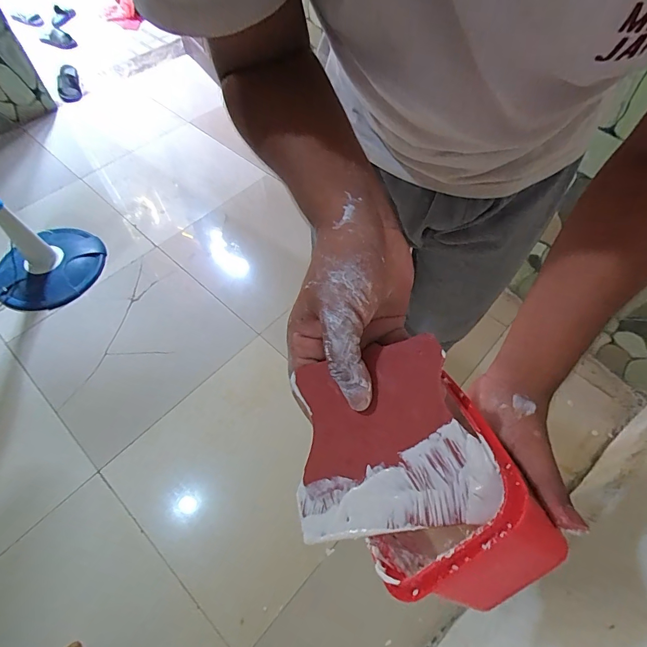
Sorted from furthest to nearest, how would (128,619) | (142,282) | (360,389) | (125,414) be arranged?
(142,282), (125,414), (128,619), (360,389)

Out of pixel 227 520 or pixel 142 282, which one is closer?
pixel 227 520

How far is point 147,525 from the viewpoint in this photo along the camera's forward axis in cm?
102.2

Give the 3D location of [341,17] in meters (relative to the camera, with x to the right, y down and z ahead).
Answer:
(0.012, -0.201, 0.257)

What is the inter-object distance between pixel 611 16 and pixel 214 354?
152.6 cm

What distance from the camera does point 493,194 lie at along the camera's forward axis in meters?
0.501

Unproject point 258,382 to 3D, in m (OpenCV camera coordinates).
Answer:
(-0.213, 0.192, 1.272)

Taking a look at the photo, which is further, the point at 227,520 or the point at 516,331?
the point at 227,520

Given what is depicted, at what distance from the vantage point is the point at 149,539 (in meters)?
1.010

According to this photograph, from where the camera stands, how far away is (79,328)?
134.6cm

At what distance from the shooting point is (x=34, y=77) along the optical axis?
81.91 inches

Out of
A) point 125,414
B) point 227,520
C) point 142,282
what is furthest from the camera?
point 142,282

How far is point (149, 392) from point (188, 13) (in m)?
1.351

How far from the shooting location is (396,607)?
0.924m

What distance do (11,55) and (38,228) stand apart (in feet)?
3.777

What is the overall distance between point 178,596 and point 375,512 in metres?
0.988

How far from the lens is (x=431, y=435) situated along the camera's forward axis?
22.9 cm

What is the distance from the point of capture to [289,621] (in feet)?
3.026

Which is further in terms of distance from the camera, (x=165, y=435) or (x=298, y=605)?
(x=165, y=435)

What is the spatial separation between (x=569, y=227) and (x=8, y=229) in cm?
174.3

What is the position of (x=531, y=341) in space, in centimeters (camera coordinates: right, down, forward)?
(16.9, 1.5, 31.8)

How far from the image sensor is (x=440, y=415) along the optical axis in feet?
0.746

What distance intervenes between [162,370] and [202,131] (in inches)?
56.27
